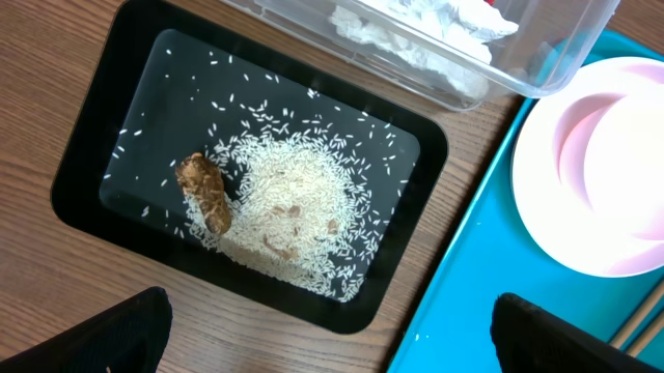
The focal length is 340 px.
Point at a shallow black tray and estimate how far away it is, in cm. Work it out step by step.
Pixel: (146, 17)
Edge pixels: (85, 100), (411, 232)
Apparent size = √((411 − 85)² + (232 − 100)²) = 352 px
Actual size ≈ 27.4 cm
Distance from the camera = focal length × actual size / apparent size = 340 × 27.4 / 352 = 26.5 cm
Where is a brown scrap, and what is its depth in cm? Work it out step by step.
Pixel: (197, 172)
Edge pixels: (185, 158), (231, 225)
Apparent size = √((231 − 185)² + (225 − 158)²) = 81 px
Actual size ≈ 6.6 cm
Distance from the camera = focal length × actual size / apparent size = 340 × 6.6 / 81 = 27.7 cm
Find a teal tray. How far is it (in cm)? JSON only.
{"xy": [496, 263], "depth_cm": 30.9}
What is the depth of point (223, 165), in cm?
29.1
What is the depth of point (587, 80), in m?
0.28
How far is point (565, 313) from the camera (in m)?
0.32
